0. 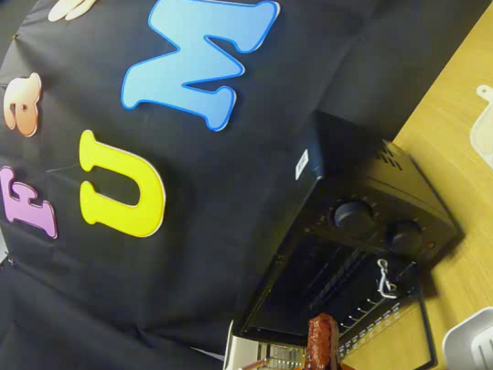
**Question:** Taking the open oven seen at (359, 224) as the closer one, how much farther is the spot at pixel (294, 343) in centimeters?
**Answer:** 15.1

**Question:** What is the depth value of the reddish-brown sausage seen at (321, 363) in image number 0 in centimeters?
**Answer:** 8.9

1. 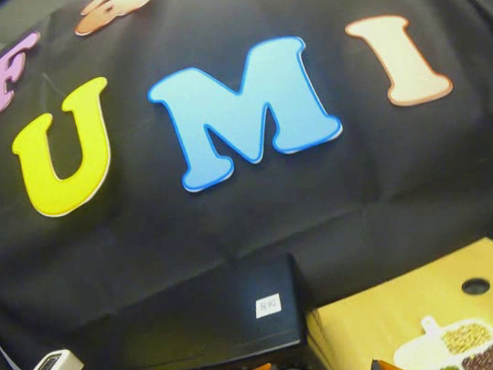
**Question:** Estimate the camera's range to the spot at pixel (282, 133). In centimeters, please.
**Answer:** 56.8

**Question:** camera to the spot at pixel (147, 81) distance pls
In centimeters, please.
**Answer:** 60.3

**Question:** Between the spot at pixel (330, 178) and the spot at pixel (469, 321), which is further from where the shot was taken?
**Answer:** spot at pixel (330, 178)

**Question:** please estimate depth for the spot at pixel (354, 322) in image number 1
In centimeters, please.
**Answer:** 42.8

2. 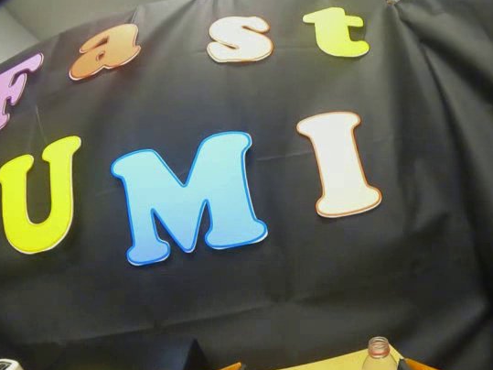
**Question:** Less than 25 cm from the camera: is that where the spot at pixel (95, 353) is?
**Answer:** no

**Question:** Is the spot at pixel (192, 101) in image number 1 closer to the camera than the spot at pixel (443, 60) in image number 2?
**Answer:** yes

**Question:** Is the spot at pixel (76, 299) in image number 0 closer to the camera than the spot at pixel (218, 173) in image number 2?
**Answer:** no

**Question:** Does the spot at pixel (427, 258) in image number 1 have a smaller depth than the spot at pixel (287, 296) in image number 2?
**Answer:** yes

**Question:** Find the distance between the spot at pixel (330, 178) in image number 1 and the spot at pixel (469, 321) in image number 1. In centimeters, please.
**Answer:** 38.5

